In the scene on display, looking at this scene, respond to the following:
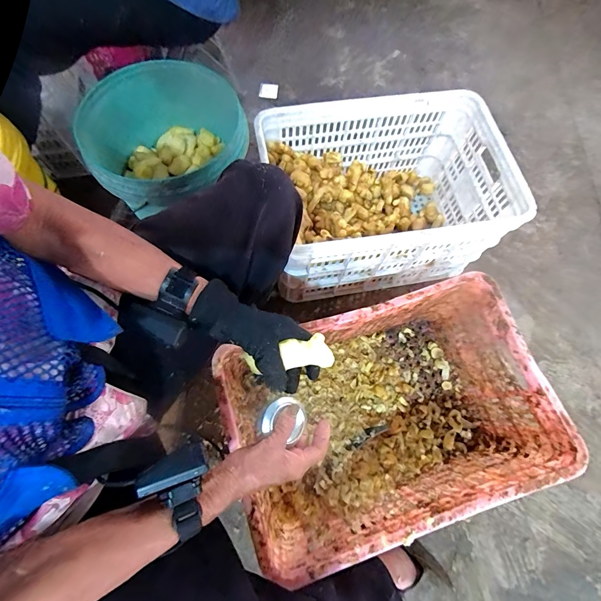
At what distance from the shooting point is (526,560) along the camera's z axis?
691mm

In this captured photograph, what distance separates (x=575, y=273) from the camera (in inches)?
36.66

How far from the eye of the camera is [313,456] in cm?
41.7

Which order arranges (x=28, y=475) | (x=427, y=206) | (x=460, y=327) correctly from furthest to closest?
(x=427, y=206), (x=460, y=327), (x=28, y=475)

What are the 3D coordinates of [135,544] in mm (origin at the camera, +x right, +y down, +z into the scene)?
(-154, 227, 310)

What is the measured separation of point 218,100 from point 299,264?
1.350 ft

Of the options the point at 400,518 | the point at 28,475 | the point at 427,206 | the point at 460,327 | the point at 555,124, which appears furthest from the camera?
the point at 555,124

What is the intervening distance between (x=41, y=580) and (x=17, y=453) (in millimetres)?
119

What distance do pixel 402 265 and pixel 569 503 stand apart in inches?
24.99

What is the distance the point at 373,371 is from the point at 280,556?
16.18 inches

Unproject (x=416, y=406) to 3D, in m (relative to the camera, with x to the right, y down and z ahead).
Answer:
(0.271, 0.246, 0.772)

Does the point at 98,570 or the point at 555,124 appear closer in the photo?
the point at 98,570

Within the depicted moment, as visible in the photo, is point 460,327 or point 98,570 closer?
point 98,570

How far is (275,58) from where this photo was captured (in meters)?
1.19

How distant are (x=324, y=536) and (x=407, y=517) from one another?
5.33 inches

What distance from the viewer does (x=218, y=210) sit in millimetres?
444

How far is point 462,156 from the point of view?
82.3 centimetres

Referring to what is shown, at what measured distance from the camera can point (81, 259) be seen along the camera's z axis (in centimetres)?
37.5

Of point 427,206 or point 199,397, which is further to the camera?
point 427,206

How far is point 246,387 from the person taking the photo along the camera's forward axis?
2.425 feet

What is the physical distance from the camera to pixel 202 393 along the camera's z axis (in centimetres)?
78.2

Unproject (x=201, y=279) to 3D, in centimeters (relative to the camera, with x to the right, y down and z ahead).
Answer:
(-12.0, -2.6, 40.3)

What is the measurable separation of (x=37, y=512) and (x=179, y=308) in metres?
0.23
